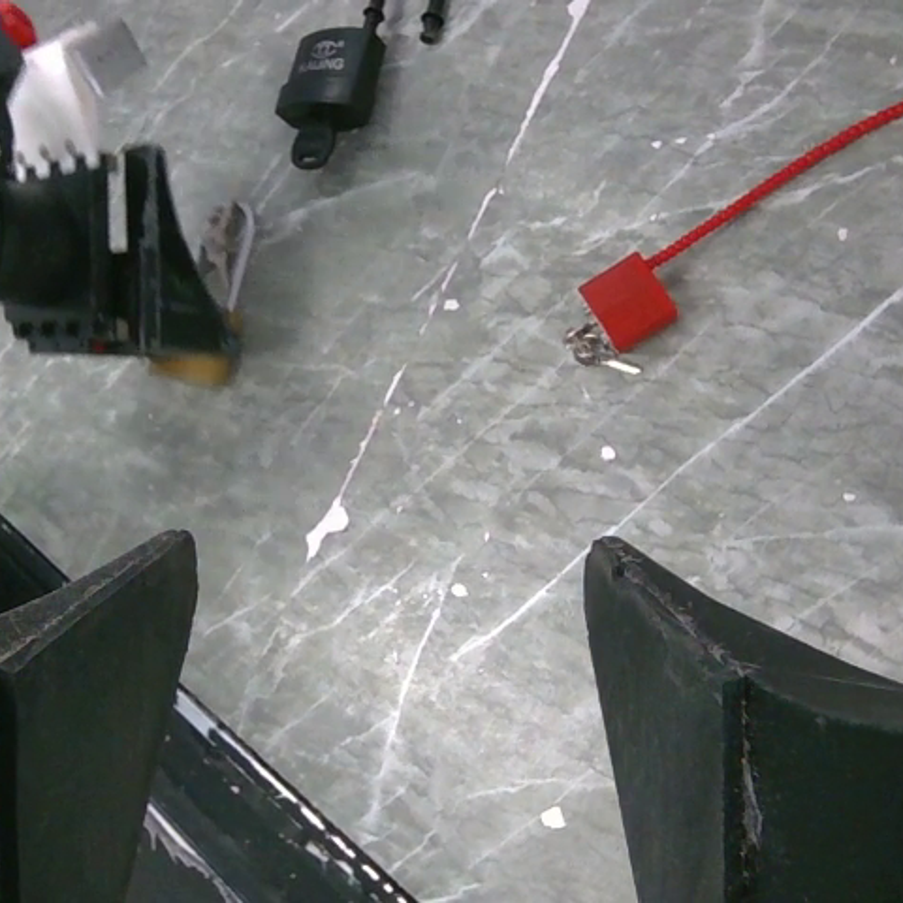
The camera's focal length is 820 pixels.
<question>Is it a move to the right to line the TCP up with the black padlock located at column 328, row 93?
(A) Yes (B) No</question>
<answer>(B) No</answer>
<question>find the forward offset of the black padlock located at column 328, row 93 from the fingertips along the gripper's axis
(A) 0.35 metres (B) 0.67 metres</question>
<answer>(A) 0.35 metres</answer>
